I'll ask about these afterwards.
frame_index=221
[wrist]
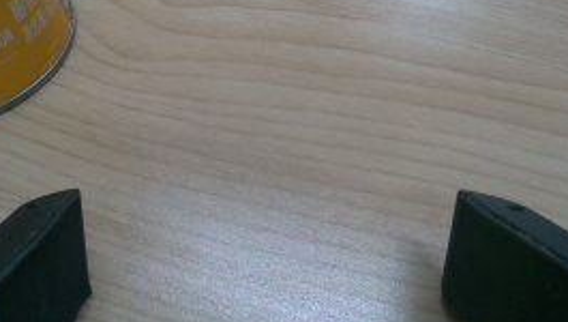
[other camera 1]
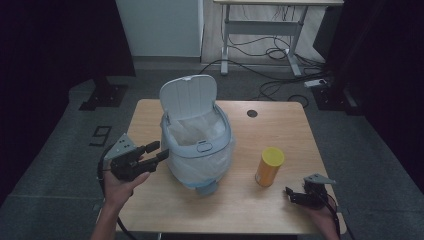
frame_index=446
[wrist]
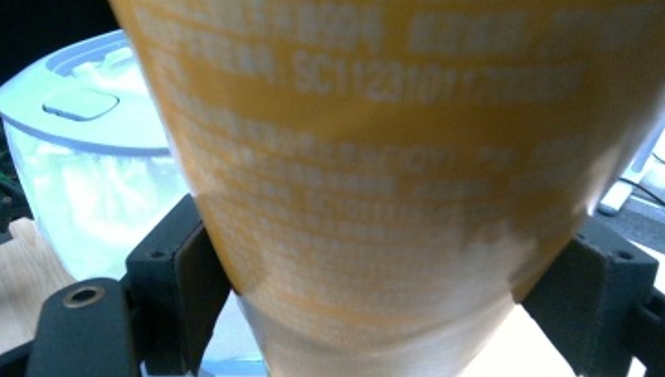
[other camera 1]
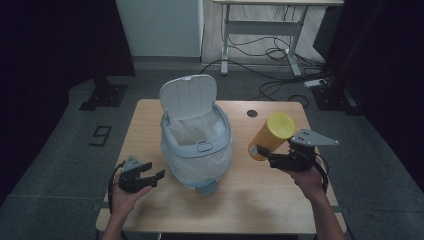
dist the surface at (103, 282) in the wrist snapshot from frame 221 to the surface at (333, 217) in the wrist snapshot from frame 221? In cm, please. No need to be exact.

5 cm.

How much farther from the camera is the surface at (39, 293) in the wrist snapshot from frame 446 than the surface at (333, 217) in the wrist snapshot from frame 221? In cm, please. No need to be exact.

30 cm.

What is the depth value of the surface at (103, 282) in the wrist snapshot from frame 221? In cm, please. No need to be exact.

10 cm.

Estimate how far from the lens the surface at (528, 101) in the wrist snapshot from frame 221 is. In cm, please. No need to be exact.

14 cm.

